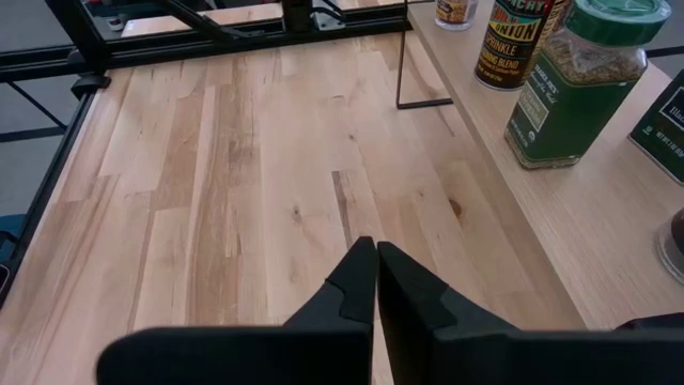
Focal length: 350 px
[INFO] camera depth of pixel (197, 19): 0.594 meters
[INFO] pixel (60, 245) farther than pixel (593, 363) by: 0.363 meters
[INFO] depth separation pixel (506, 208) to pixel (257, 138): 0.089 meters
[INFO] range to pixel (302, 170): 0.456 meters
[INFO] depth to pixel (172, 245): 0.393 meters
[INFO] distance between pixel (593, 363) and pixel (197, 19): 0.702 meters
